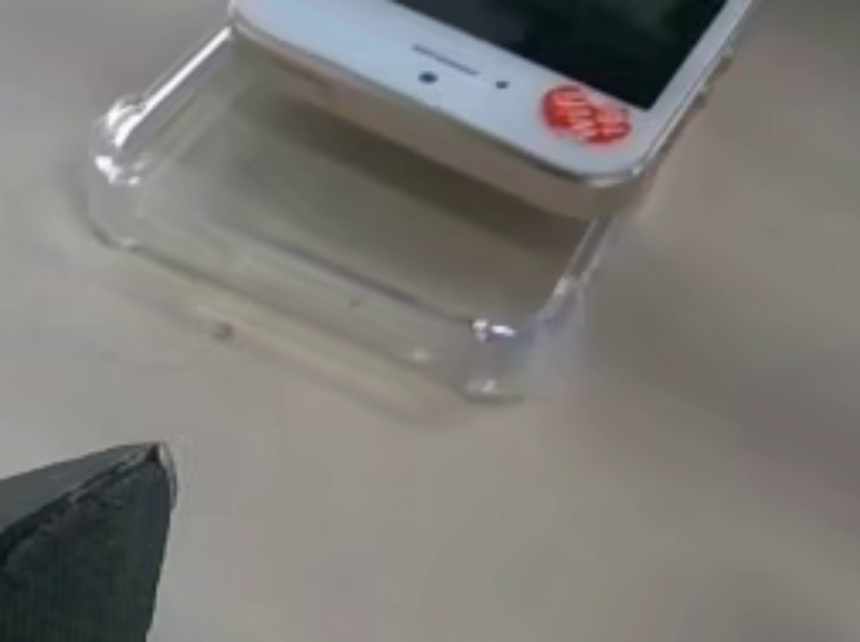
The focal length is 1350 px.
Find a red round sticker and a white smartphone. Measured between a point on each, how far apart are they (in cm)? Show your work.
Red round sticker: pixel (579, 113), depth ≈ 15.6 cm
White smartphone: pixel (528, 25), depth ≈ 16.6 cm
Gap across the image ≈ 1.5 cm
Depth gap = 16.6 - 15.6 = 1.0 cm
Straight-line distance = √(gap across the image² + depth gap²) = √(1.5² + 1.0²) = 1.8 cm
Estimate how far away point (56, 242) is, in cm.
14.8
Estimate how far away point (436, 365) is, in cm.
14.6
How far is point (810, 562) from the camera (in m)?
0.136
